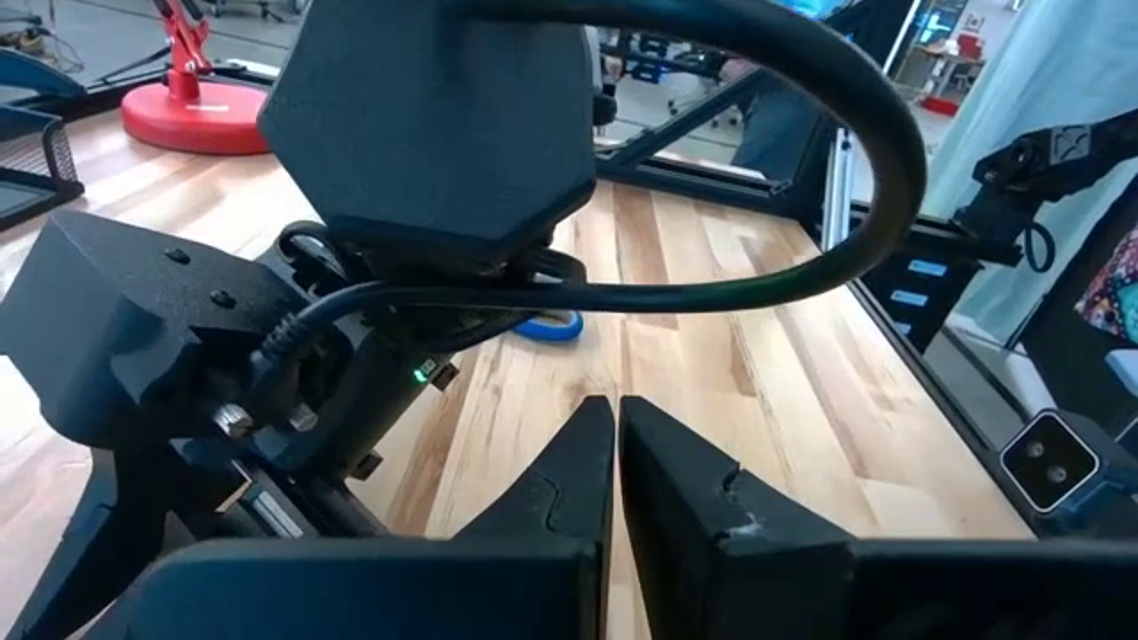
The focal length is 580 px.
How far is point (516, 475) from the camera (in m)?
0.27
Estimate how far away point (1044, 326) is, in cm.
221.9
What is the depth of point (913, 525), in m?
0.30
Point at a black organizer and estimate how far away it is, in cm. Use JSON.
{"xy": [41, 185], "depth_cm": 39.8}
